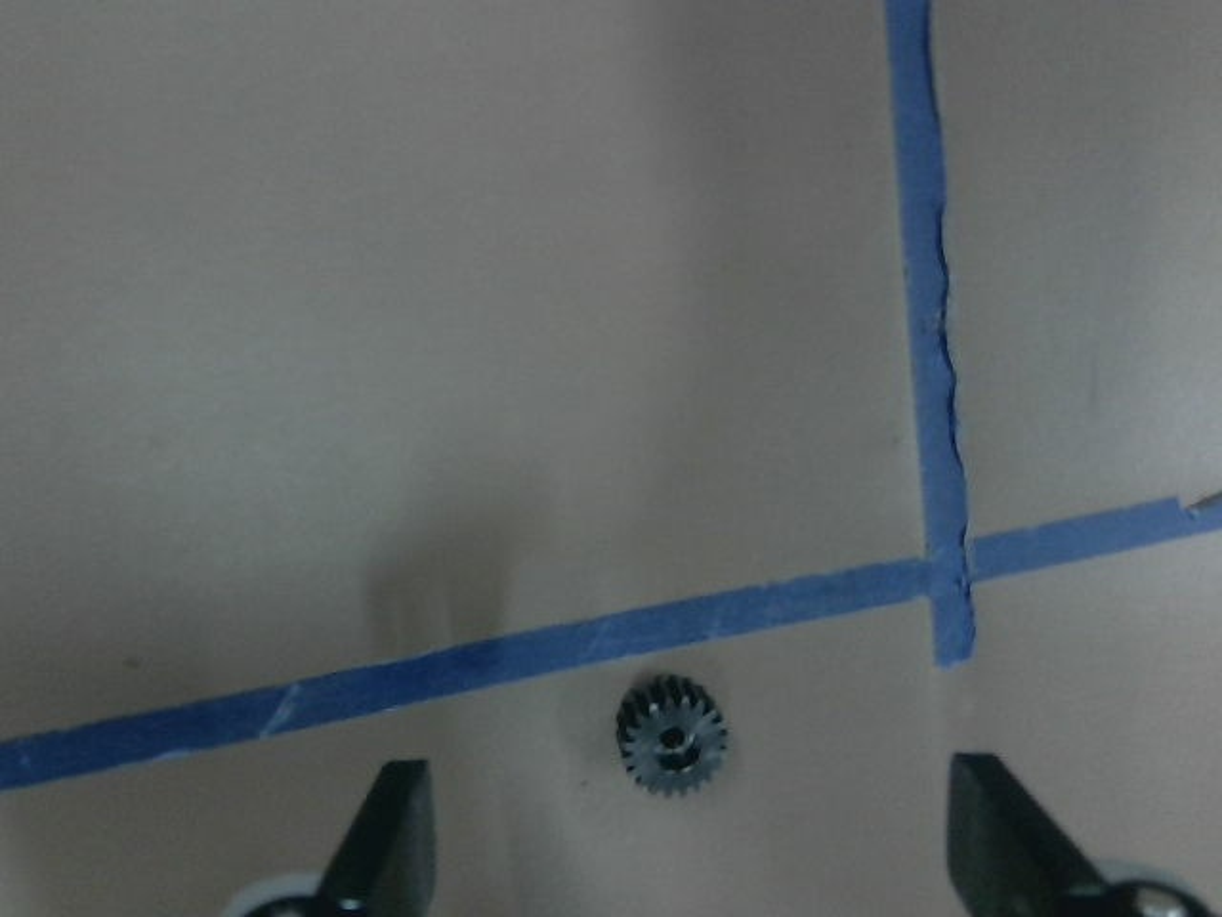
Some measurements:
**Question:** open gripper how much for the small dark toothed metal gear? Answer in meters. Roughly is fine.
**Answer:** Maybe 0.02 m.

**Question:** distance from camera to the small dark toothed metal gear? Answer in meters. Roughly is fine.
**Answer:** Around 0.18 m.

